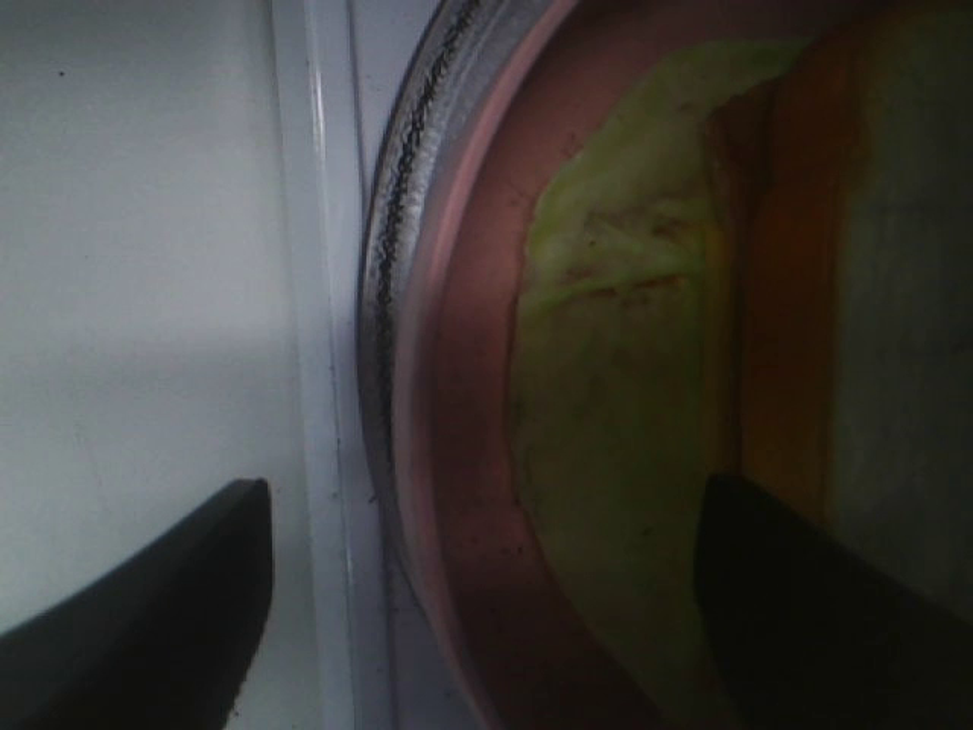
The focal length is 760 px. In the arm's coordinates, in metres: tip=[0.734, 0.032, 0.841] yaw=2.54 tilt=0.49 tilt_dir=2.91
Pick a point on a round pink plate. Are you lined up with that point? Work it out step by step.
Round pink plate: pixel (458, 458)
Where the gripper would land: (400, 461)
Gap right in the image ≈ 0.010 m
Gap up in the image ≈ 0.001 m
Image right, in the arm's axes = (cos(yaw), sin(yaw)) = (cos(2.54), sin(2.54)) = (-0.824, 0.566)
Image up, in the arm's axes = (-sin(yaw), cos(yaw)) = (-0.566, -0.824)
Move = gap right × image right + gap up × image up = 0.010 × (-0.824, 0.566) + 0.001 × (-0.566, -0.824) = (-0.009, 0.005) m
Target = tip + move = (0.734, 0.032) + (-0.009, 0.005) = (0.725, 0.037) m
Length of the move = √((-0.009)² + 0.005²) = 0.010 m
Lined up (within 0.02 m)? 0.010 < 0.02, so yes
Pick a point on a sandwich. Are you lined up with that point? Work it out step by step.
Sandwich: pixel (639, 396)
Where the gripper would land: (400, 461)
Gap right in the image ≈ 0.048 m
Gap up in the image ≈ 0.012 m
Image right, in the arm's axes = (cos(yaw), sin(yaw)) = (cos(2.54), sin(2.54)) = (-0.824, 0.566)
Image up, in the arm's axes = (-sin(yaw), cos(yaw)) = (-0.566, -0.824)
Move = gap right × image right + gap up × image up = 0.048 × (-0.824, 0.566) + 0.012 × (-0.566, -0.824) = (-0.046, 0.017) m
Target = tip + move = (0.734, 0.032) + (-0.046, 0.017) = (0.688, 0.049) m
Length of the move = √((-0.046)² + 0.017²) = 0.049 m
Lined up (within 0.02 m)? 0.049 ≥ 0.02, so no
